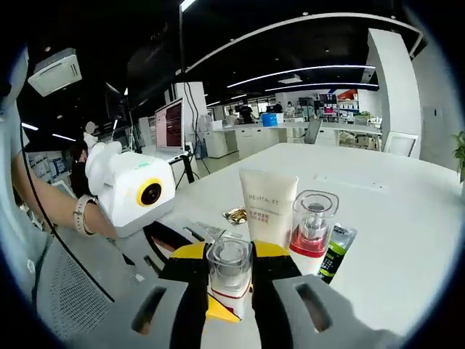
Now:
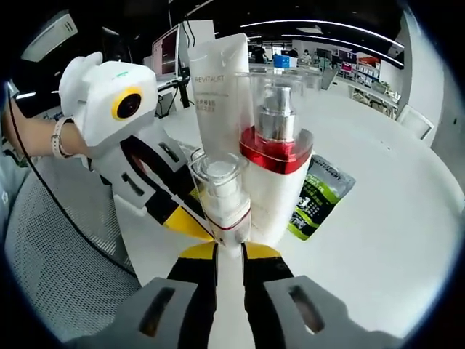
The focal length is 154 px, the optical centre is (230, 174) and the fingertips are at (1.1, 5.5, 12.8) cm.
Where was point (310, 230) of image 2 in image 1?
[328, 279]
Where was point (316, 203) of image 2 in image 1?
[329, 259]
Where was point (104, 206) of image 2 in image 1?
[128, 283]
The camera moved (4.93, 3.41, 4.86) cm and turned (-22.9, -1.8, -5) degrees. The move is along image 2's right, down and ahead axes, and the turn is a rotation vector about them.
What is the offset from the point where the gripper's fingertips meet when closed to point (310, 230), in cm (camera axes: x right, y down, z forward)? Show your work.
Match in image 1: (328, 279)
Lens distortion: too large to triangulate
Estimated depth ≈ 16.1 cm
Right of the camera ≈ 9.8 cm
Down from the camera ≈ 6.9 cm
Offset = (right, down, depth) - fingertips = (9.8, 6.9, 16.1) - (1.1, 5.5, 12.8) = (8.7, 1.4, 3.3) cm
If I closed now, would that point be between the fingertips? no
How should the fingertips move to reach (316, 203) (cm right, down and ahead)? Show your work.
Match in image 1: (329, 259)
Lens distortion: too large to triangulate
Estimated depth ≈ 18.6 cm
Right of the camera ≈ 11.8 cm
Down from the camera ≈ 4.1 cm
Offset = (right, down, depth) - fingertips = (11.8, 4.1, 18.6) - (1.1, 5.5, 12.8) = (10.7, -1.4, 5.8) cm
If I closed now, would that point be between the fingertips? no
